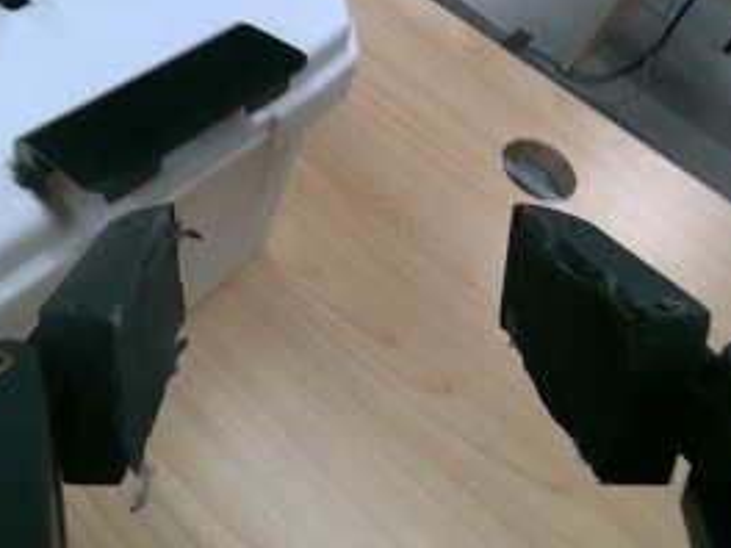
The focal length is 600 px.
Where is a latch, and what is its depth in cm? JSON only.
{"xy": [161, 103], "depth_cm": 13.7}
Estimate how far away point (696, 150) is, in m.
1.384
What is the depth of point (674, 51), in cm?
160.7
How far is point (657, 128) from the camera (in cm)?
140.6
